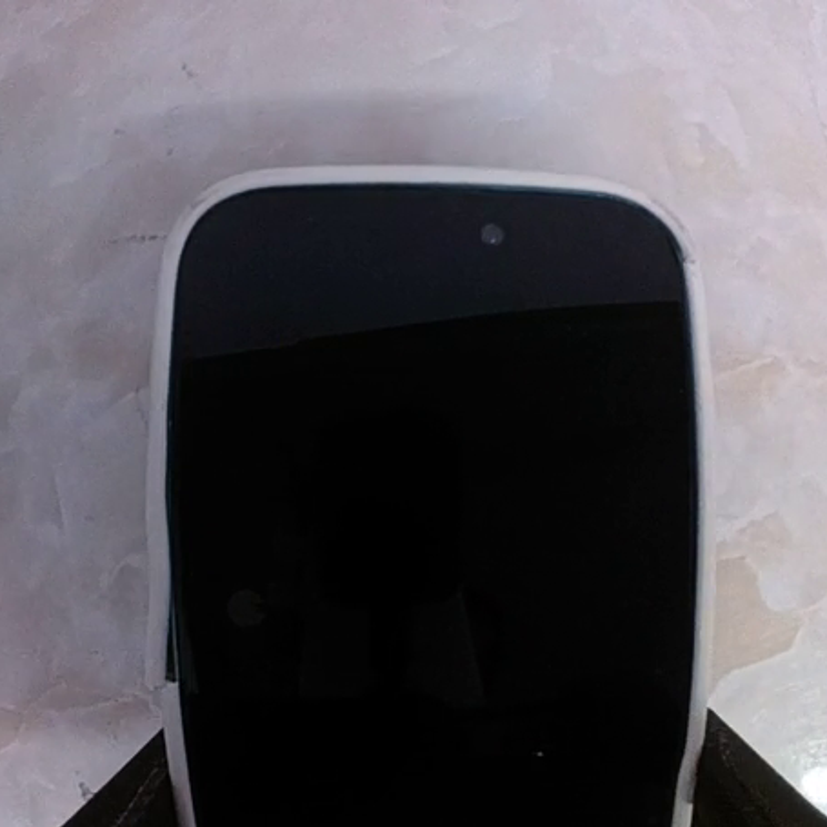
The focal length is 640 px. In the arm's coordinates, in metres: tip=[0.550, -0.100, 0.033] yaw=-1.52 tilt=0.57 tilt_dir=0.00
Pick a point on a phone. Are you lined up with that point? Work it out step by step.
Phone: pixel (428, 655)
Going straight down, the gripper lands at: (435, 755)
Error right in the image ≈ -0.002 m
Error up in the image ≈ 0.021 m
Image right, in the arm's axes = (cos(yaw), sin(yaw)) = (cos(-1.52), sin(-1.52)) = (0.051, -0.999)
Image up, in the arm's axes = (-sin(yaw), cos(yaw)) = (0.999, 0.051)
Move = error right · image right + error up · image up = -0.002 · (0.051, -0.999) + 0.021 · (0.999, 0.051) = (0.021, 0.003) m
Target = tip + move = (0.550, -0.100) + (0.021, 0.003) = (0.571, -0.097) m
Distance to move = √(0.021² + 0.003²) = 0.021 m
Lined up (within 0.02 m)? 0.021 ≥ 0.02, so no
